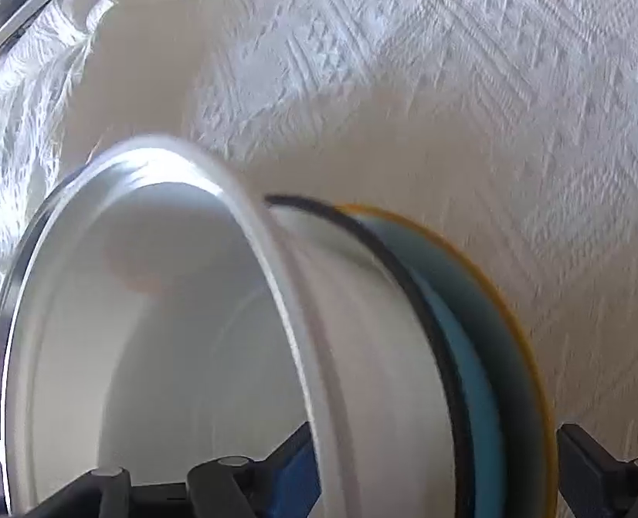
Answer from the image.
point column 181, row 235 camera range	5.6 inches
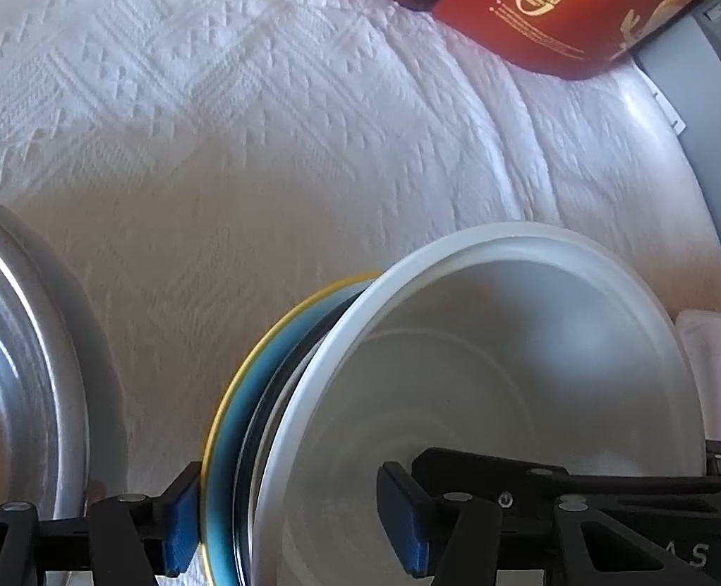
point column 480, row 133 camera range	13.1 inches
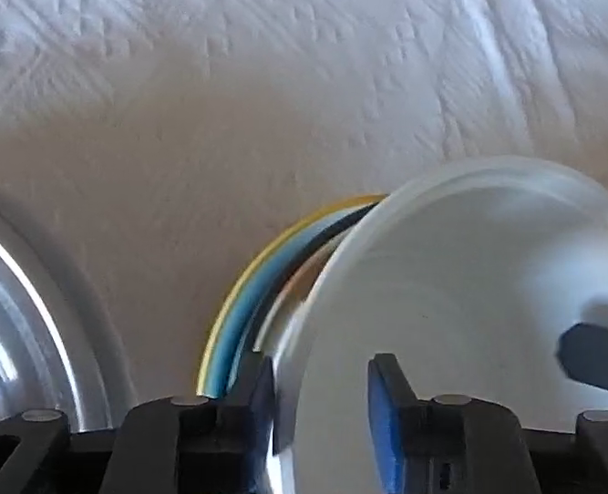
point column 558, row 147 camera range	14.3 inches
